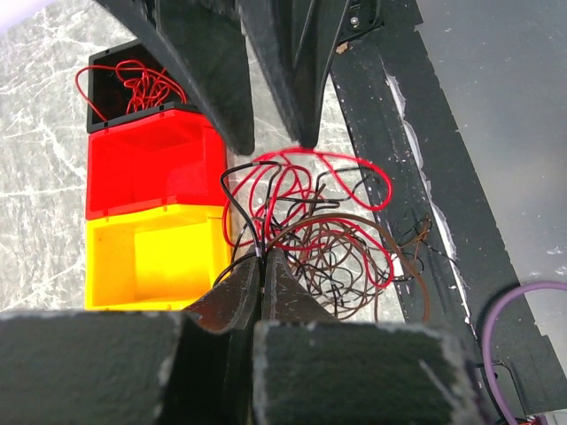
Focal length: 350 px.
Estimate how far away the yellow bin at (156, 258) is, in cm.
45.3
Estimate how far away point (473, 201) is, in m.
0.375
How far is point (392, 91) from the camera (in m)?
0.424
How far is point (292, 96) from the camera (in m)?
0.139
